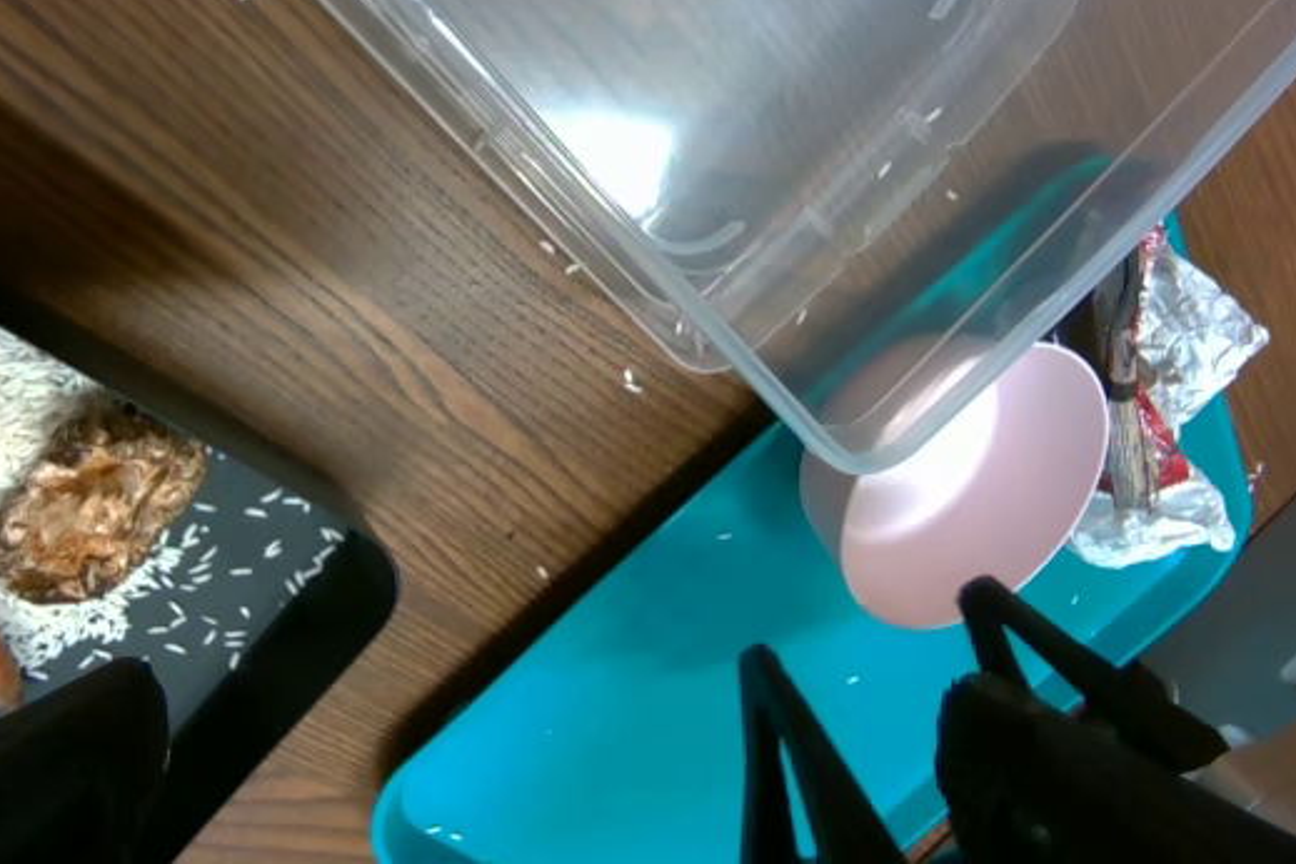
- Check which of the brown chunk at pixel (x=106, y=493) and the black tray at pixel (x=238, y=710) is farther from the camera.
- I think the black tray.
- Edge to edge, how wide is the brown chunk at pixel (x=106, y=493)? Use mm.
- 37 mm, roughly.
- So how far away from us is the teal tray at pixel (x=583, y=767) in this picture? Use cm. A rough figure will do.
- It's roughly 36 cm from the lens.
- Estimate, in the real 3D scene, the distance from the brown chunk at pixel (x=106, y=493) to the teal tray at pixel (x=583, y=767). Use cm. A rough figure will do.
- 24 cm or so.
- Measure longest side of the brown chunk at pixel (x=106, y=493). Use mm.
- It measures roughly 63 mm.
